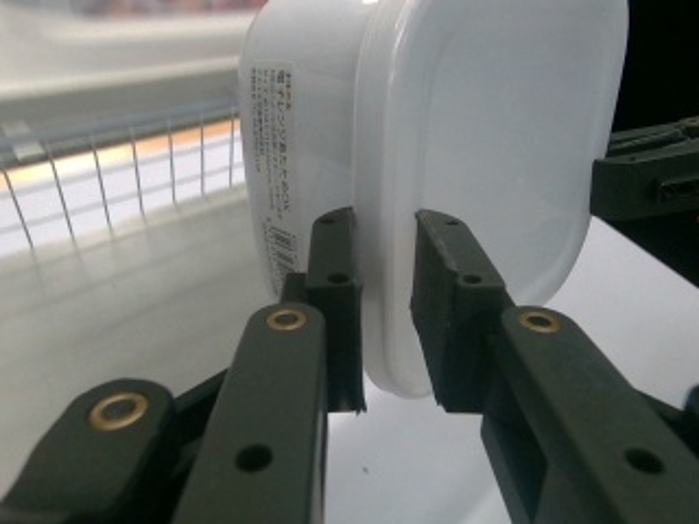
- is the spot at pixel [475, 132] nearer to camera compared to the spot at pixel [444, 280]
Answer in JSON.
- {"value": false}
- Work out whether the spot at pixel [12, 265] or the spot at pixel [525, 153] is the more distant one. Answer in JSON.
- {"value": "spot at pixel [12, 265]"}
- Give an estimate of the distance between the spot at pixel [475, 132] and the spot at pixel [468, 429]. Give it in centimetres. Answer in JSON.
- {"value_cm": 22.4}
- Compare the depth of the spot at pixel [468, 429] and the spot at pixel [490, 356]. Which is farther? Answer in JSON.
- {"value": "spot at pixel [468, 429]"}
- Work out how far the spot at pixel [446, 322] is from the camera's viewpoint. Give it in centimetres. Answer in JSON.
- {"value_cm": 8.6}
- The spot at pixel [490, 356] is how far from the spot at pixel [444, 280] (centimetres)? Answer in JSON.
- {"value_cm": 1.6}
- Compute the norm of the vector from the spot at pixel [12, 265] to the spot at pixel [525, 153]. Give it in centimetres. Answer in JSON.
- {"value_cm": 31.5}
